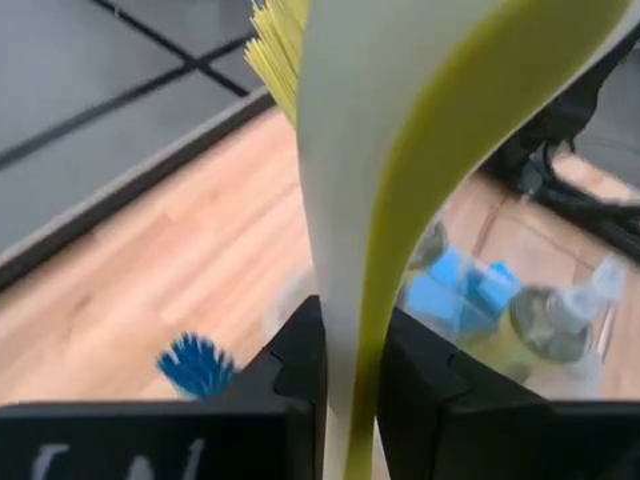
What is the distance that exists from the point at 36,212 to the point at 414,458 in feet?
5.577

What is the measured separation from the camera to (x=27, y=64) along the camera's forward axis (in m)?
1.864

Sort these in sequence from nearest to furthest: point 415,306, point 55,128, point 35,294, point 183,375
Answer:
1. point 183,375
2. point 35,294
3. point 415,306
4. point 55,128

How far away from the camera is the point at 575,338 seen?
0.310 m

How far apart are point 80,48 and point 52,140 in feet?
2.086

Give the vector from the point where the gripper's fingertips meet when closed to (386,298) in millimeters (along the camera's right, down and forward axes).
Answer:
(6, -8, -22)

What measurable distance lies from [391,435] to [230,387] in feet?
0.124

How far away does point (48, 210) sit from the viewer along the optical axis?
146.6 centimetres

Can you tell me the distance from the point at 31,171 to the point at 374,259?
182.3cm

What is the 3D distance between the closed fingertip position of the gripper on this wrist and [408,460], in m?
0.040

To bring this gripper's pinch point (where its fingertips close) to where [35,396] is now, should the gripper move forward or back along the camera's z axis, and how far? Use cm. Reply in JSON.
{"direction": "forward", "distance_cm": 27.7}

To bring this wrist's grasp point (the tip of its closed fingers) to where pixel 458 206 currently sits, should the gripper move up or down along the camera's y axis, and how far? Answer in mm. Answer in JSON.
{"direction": "up", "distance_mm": 72}

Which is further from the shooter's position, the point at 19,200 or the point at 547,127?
the point at 19,200

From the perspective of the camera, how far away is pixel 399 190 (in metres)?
0.082

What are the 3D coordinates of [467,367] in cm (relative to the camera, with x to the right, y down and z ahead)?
(2.3, 2.0, 6.9)

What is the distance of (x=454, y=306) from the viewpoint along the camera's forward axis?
532mm

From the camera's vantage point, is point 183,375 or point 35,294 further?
point 35,294

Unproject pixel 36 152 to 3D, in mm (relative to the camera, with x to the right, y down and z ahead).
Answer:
(-1072, -330, 1597)

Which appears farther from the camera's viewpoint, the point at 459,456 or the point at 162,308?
the point at 162,308

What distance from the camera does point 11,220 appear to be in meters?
1.410

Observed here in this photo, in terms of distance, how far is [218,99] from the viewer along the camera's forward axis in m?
2.007

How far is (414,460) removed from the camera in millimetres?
71

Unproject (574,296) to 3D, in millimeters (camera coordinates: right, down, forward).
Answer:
(172, 39, 295)

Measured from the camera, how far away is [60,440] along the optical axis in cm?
3.3

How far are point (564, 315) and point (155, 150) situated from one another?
171.4 cm

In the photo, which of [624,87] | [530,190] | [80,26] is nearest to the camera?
[530,190]

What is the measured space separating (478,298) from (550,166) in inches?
12.51
